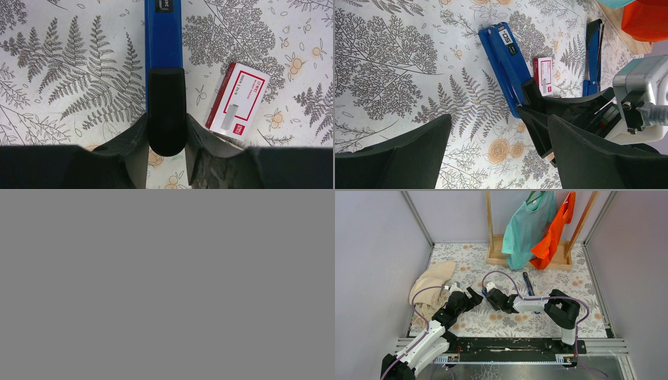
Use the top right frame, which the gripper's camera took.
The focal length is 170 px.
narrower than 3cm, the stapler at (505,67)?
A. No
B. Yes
A.
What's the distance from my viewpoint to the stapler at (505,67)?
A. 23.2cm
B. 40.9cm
A.
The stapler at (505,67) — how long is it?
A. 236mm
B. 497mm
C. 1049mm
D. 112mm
D.
